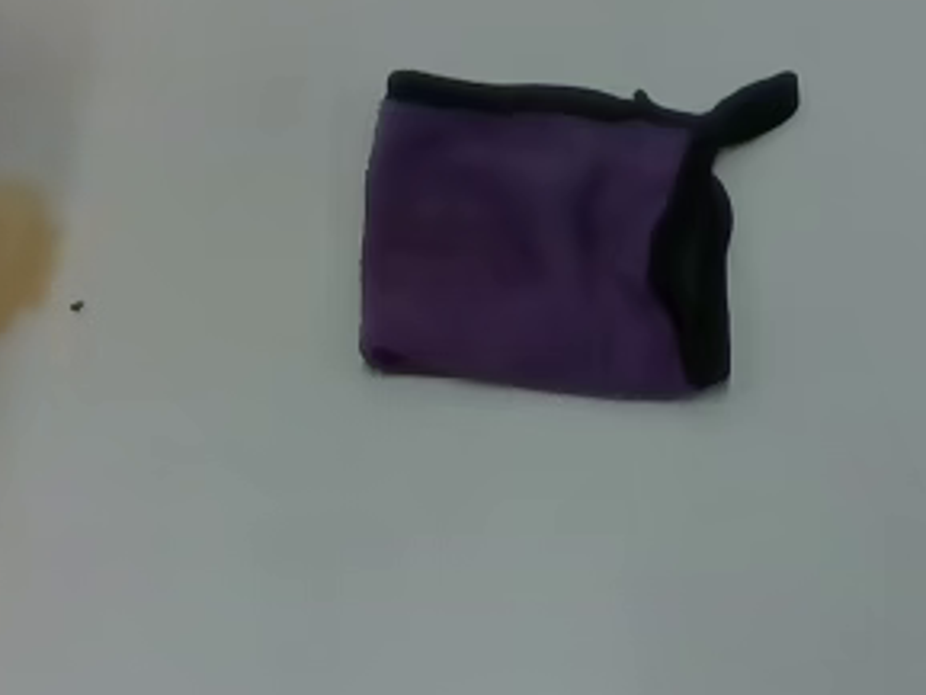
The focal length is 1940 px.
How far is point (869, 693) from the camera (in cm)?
53.6
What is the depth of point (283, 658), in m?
0.54
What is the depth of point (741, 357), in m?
0.59
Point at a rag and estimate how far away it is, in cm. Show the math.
Position in the image: (536, 241)
Edge pixels: (363, 222), (728, 236)
Apparent span = √((728 - 363)² + (236 - 222)²) = 365 px
Real span ≈ 11.4 cm
Distance = focal length · real span / apparent span = 1940 · 11.4 / 365 = 60.6 cm
